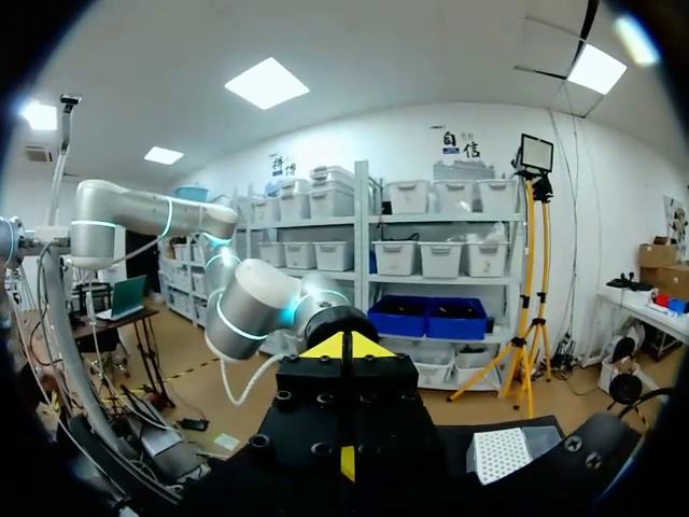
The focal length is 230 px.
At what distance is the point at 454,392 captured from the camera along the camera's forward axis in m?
1.405

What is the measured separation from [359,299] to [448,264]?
0.696 meters

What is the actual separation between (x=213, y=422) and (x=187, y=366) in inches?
36.15

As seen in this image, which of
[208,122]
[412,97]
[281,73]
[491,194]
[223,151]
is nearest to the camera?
[491,194]

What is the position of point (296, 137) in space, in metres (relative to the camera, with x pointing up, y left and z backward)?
(1.413, 0.651, -2.512)

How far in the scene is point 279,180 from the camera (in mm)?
2598

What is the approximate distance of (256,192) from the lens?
2742 millimetres

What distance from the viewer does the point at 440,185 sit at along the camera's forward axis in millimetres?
1417

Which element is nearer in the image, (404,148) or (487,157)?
(487,157)

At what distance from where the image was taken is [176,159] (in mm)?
2781

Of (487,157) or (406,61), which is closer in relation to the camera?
(406,61)

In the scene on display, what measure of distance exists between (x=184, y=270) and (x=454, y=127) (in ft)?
13.074

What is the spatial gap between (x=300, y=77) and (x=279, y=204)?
1.218 metres

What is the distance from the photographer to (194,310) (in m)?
2.660

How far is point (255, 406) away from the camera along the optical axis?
1.288 meters

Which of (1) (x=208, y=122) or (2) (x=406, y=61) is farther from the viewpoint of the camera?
(1) (x=208, y=122)

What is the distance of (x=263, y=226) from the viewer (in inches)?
79.63

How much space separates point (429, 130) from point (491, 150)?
64.3cm

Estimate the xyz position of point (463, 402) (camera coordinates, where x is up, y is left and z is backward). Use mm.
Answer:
(-1121, -850, -1257)

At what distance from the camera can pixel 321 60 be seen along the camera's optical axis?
1345 mm

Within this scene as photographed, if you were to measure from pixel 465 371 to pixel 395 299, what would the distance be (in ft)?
2.917

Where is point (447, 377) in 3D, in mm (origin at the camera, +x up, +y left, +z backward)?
(-928, -723, -1378)

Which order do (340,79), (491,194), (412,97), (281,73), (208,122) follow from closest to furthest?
(491,194) → (281,73) → (340,79) → (412,97) → (208,122)
